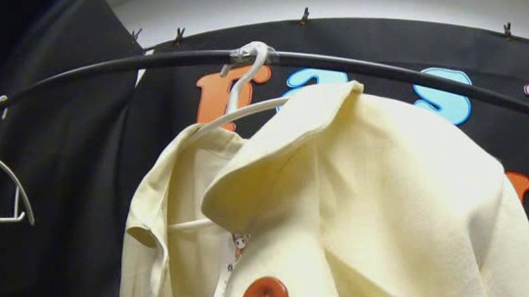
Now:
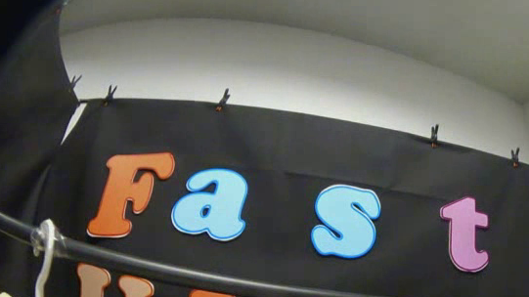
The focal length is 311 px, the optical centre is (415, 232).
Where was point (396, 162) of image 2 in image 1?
[478, 51]
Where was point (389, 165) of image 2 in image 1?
[473, 53]
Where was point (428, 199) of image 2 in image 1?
[512, 79]
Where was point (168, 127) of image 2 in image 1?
hidden
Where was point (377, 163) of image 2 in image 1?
[462, 51]
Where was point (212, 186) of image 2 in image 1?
[313, 80]
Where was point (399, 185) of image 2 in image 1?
[484, 67]
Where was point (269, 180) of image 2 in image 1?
[367, 68]
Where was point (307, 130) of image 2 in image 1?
[392, 27]
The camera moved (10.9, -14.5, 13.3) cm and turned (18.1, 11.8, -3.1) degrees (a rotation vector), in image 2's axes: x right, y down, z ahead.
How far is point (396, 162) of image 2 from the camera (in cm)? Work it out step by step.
Match in image 1: (478, 51)
Lens distortion: too large to triangulate
Depth ≈ 102.4 cm
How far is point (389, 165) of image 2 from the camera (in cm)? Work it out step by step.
Match in image 1: (473, 53)
Lens distortion: too large to triangulate
Depth ≈ 101.0 cm
